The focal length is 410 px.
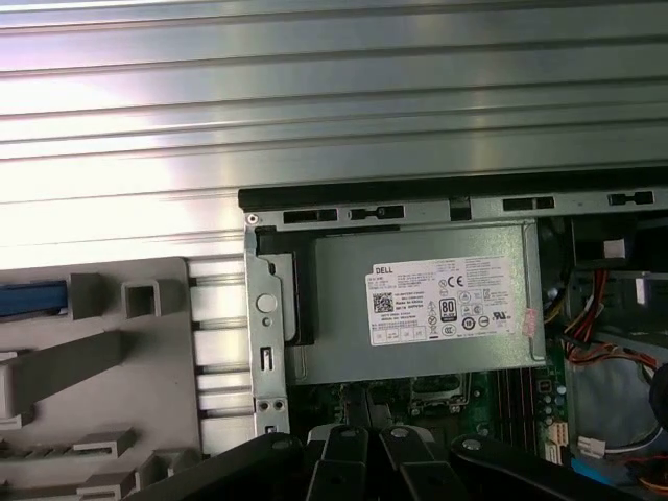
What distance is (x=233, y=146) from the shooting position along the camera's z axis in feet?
1.226

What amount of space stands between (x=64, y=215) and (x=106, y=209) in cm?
3.9

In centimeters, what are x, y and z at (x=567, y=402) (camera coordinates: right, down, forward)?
(20.8, 13.1, 36.3)

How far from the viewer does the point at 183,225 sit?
1.216 feet

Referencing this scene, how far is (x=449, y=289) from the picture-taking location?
21.7 centimetres

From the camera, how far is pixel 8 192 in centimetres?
36.7

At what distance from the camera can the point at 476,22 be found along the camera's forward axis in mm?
381

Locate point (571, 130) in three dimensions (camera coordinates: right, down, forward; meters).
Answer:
(0.221, -0.116, 0.381)

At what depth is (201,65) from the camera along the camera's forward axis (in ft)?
1.229

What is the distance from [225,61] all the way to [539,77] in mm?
291

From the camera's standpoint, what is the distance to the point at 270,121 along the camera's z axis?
1.230 ft

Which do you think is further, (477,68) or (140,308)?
(477,68)

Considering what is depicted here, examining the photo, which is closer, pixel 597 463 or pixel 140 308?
pixel 140 308

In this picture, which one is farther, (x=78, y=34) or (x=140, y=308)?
(x=78, y=34)

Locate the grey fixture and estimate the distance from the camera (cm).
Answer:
[116, 376], 36.0 cm

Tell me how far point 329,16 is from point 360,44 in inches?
1.54

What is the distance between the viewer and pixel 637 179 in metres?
0.213

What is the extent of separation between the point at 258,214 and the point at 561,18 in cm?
36.8

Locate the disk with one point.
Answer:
(30, 299)

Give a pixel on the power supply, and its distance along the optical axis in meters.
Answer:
[418,303], 0.216 meters
